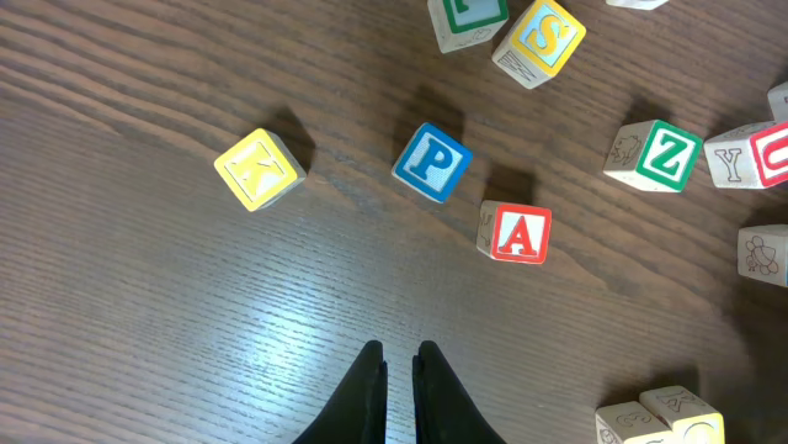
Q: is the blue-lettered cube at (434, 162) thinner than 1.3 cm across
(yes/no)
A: no
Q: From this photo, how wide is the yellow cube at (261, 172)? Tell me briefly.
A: 3.3 cm or so.
